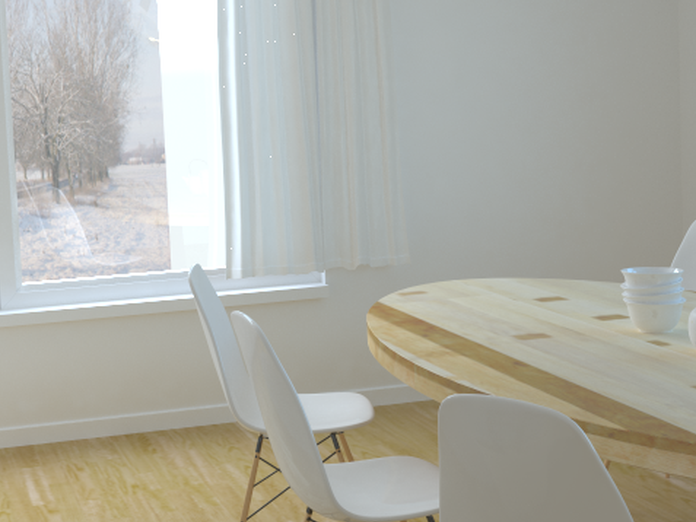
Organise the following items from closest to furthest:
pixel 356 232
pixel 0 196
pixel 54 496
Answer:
pixel 54 496, pixel 0 196, pixel 356 232

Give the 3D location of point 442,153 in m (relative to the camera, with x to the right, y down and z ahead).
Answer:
(0.40, -0.46, 5.59)

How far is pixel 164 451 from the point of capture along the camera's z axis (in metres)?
5.00

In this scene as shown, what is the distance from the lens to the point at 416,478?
3.12 meters

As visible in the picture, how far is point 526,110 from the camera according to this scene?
5.70 meters

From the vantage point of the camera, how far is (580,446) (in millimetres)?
2028

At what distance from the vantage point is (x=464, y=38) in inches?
219

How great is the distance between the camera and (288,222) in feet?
17.3

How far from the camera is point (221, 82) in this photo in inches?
205

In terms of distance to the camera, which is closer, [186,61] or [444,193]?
[186,61]

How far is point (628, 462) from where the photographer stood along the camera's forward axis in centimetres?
254

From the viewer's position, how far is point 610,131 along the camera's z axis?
5.85 meters

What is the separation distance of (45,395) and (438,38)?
7.27ft

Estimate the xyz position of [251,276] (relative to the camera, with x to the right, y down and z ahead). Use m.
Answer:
(-0.39, 0.06, 5.27)

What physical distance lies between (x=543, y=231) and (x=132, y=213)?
5.97 ft

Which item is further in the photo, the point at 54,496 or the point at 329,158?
the point at 329,158

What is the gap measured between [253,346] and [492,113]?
305cm

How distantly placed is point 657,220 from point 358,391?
1.58 meters

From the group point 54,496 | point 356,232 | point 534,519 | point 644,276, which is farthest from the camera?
point 356,232

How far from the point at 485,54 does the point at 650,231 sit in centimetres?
113

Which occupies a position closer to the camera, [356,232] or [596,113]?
[356,232]

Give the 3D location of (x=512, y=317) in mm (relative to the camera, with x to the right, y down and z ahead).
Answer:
(452, 153, 3672)

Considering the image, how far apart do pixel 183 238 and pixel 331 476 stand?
236 centimetres
